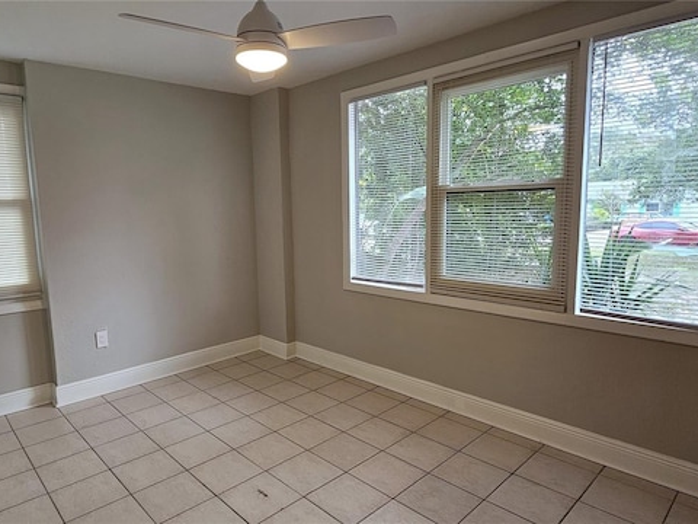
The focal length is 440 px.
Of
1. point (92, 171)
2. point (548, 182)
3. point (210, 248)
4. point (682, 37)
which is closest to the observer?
point (682, 37)

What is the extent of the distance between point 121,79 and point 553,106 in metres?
2.95

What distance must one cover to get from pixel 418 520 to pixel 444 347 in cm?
126

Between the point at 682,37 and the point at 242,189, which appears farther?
the point at 242,189

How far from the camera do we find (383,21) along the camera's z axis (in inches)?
66.7

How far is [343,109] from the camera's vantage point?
11.3 feet

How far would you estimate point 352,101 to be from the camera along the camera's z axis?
3.40 m

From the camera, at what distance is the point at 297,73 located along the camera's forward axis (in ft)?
11.1

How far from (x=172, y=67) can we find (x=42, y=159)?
43.6 inches

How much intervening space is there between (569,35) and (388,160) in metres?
1.31

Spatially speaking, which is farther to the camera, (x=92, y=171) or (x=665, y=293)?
(x=92, y=171)

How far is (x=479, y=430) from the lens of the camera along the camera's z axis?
2.84m

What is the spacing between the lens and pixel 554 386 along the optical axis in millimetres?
2641

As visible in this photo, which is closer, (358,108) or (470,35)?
(470,35)

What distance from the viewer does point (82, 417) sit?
2875mm

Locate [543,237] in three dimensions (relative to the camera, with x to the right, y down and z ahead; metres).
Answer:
(1.09, -0.14, 2.63)

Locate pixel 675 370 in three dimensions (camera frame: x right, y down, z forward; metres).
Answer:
(1.55, 0.52, 2.28)

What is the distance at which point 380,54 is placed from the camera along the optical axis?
3086 millimetres

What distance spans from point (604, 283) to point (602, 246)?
0.63 feet

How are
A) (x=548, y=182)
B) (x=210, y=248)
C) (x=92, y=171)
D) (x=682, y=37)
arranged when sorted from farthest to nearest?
(x=210, y=248) → (x=92, y=171) → (x=548, y=182) → (x=682, y=37)

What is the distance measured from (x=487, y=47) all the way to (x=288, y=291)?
2.45 meters

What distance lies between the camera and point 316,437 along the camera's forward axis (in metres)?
2.70

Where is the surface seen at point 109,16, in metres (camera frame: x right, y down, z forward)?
(-1.25, -1.28, 2.19)
